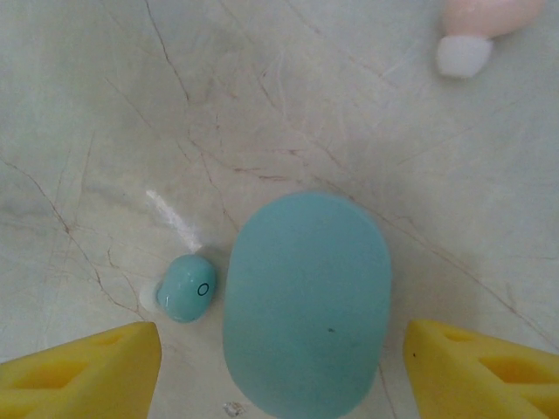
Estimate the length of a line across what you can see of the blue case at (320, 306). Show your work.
True span ≈ 4.0 cm
Edges: (224, 301), (388, 310)
Apparent span = √((388 - 224)² + (310 - 301)²) = 164 px
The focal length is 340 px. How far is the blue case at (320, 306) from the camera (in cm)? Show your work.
Depth = focal length × true span / apparent span = 340 × 4.0 / 164 = 8.3 cm
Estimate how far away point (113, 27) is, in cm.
11.5
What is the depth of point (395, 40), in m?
0.095
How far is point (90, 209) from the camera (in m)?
0.124
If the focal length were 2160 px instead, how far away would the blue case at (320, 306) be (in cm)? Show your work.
Depth = focal length × true span / apparent span = 2160 × 4.0 / 164 = 52.7 cm
